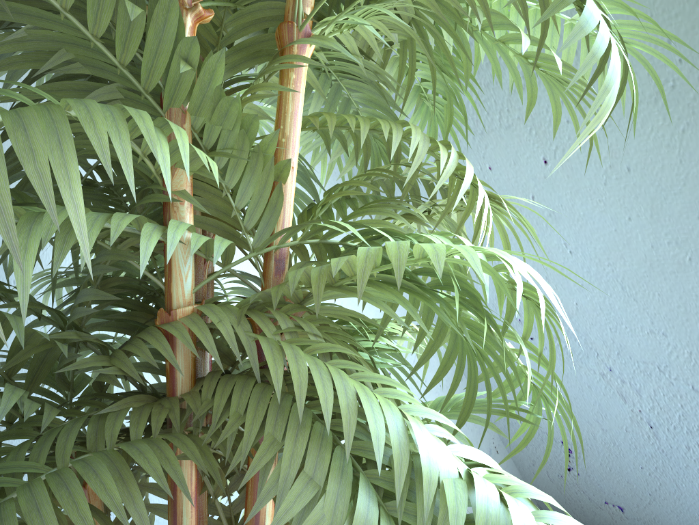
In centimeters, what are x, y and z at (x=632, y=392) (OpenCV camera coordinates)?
(78, 36, 167)

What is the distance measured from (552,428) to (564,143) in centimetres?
83

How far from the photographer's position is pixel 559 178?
4.59ft

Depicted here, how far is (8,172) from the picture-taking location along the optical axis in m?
0.60

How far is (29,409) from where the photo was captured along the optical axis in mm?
422

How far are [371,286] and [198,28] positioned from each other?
303mm

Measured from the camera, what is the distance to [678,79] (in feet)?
3.56

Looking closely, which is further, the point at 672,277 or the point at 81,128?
the point at 672,277

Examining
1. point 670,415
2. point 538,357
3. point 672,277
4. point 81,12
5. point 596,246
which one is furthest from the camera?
point 670,415

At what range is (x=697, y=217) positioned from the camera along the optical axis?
122 cm

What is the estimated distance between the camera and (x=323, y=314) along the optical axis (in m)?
0.60

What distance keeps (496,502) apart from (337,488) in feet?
0.31

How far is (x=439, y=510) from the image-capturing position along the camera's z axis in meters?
0.39

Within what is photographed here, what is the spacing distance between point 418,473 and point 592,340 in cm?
140

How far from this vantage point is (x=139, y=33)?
43 centimetres

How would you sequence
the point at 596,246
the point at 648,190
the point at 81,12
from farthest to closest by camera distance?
the point at 596,246 → the point at 648,190 → the point at 81,12

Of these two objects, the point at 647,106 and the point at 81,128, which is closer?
the point at 81,128

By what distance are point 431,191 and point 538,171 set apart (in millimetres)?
751

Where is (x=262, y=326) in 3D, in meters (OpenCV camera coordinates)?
(-0.07, 0.05, 0.48)

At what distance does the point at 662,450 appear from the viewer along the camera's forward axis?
5.66 feet

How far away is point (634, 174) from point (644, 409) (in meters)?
0.75

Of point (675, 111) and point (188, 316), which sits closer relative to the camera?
point (188, 316)

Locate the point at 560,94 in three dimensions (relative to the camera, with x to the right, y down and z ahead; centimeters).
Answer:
(23, -18, 67)
